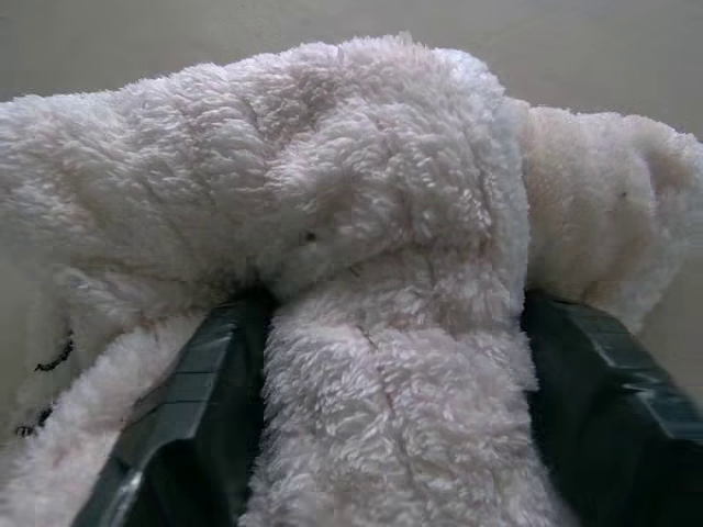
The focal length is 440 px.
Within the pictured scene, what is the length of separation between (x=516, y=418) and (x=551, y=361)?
0.043 ft

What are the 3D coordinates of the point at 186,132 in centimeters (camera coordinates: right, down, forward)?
(-2.9, -2.4, 7.7)

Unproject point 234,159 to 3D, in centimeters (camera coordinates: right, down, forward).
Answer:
(-1.9, -1.8, 7.5)

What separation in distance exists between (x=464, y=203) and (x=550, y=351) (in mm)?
30

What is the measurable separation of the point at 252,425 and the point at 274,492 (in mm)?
11

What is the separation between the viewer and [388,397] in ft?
0.214

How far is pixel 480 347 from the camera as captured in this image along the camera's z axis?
7.1 cm

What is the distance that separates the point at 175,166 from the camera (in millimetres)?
76

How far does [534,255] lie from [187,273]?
2.66 inches

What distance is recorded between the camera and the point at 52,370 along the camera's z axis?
8.8 cm

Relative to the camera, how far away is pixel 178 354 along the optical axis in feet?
0.249

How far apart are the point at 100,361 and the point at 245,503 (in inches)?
1.47

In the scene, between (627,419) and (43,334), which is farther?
(43,334)

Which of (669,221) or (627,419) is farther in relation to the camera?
(669,221)

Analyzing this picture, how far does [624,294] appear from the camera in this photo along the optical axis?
0.088 meters

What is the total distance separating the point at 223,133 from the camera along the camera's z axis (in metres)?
0.075

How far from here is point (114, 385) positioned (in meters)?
0.074

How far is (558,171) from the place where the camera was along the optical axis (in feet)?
0.268

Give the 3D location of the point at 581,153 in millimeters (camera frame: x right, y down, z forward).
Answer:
(46, -22, 84)
